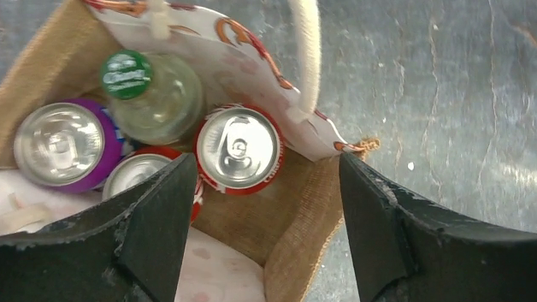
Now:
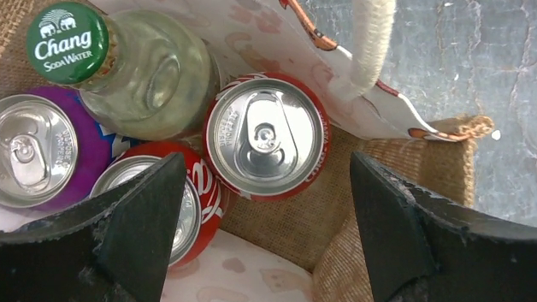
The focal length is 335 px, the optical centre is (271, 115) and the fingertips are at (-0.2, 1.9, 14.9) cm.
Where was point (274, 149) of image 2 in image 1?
[245, 156]
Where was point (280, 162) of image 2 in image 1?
[248, 166]
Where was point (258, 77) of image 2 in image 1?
[237, 106]
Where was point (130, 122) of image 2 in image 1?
[147, 130]
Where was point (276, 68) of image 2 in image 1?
[250, 100]
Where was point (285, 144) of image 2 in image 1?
[252, 154]
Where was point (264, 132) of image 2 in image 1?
[238, 145]
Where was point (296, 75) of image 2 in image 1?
[264, 106]
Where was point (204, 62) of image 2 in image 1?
[200, 92]
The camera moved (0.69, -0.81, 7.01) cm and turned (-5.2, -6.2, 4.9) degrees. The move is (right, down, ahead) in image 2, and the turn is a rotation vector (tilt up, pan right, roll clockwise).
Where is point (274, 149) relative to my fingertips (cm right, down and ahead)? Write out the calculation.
Match in image 1: (245, 156)
Lens distortion: small
Without the rotation = (245, 156) rotated by (5.2, 6.2, -4.9) degrees = (284, 126)
Shift in y = 126 − 149 = -23 px
Pixels from centre = 126 − 115 = 11 px
Depth = (focal length × move down − pixels from centre × move ahead) / shift = (335 × (-0.81) − 11 × 7.01) / (-23) = (-271.35 − 77.11) / (-23) = -348.46 / (-23) = 15.2 cm
Right of the camera = (x − centre x) × depth / focal length = (274 − 271) × 15.2 / 335 = 0.1 cm
Down from the camera = (y − centre y) × depth / focal length = (149 − 115) × 15.2 / 335 = 1.5 cm
Offset = (right, down, depth) − fingertips = (0.1, 1.5, 15.2) − (-0.2, 1.9, 14.9) = (0.3, -0.4, 0.3) cm
Would closing now pinch that exact spot? yes
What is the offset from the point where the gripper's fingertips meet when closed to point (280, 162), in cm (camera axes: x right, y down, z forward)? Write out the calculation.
Match in image 1: (248, 166)
Lens distortion: small
Without the rotation = (248, 166) rotated by (5.2, 6.2, -4.9) degrees = (287, 135)
Shift in y = 135 − 162 = -27 px
Pixels from centre = 135 − 115 = 20 px
Depth = (focal length × move down − pixels from centre × move ahead) / shift = (335 × (-0.81) − 20 × 7.01) / (-27) = (-271.35 − 140.2) / (-27) = -411.55 / (-27) = 15.2 cm
Right of the camera = (x − centre x) × depth / focal length = (280 − 271) × 15.2 / 335 = 0.4 cm
Down from the camera = (y − centre y) × depth / focal length = (162 − 115) × 15.2 / 335 = 2.1 cm
Offset = (right, down, depth) − fingertips = (0.4, 2.1, 15.2) − (-0.2, 1.9, 14.9) = (0.6, 0.2, 0.3) cm
Would closing now pinch that exact spot? yes
